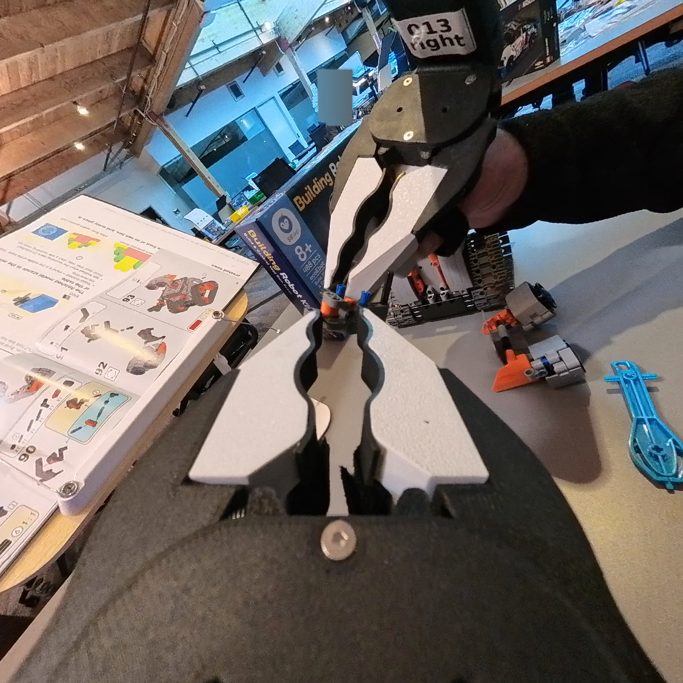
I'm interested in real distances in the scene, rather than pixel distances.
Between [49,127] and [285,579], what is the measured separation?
7.350m

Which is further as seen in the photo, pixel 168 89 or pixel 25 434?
pixel 168 89

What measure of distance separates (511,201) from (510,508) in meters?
0.225

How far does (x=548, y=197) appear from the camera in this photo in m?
0.212

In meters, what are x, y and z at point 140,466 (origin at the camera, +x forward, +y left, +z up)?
(0.065, 0.046, -0.028)

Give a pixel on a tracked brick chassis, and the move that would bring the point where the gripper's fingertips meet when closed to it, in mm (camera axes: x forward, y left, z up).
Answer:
(462, 296), offset (188, -144, 38)

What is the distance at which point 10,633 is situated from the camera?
1.425 m

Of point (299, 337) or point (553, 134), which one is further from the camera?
point (553, 134)

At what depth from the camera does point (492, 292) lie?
12.62 inches

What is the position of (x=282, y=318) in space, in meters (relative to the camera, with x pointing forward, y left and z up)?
(0.685, 0.142, 0.055)

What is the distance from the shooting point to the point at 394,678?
0.036 metres

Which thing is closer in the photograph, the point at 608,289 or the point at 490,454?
the point at 490,454

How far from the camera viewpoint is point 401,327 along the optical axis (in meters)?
0.416

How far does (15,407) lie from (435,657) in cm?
35.5

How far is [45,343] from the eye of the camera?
28.1 cm

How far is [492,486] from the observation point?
61 mm

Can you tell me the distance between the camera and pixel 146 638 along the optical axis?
3.9cm

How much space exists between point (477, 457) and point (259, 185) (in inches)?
138.96
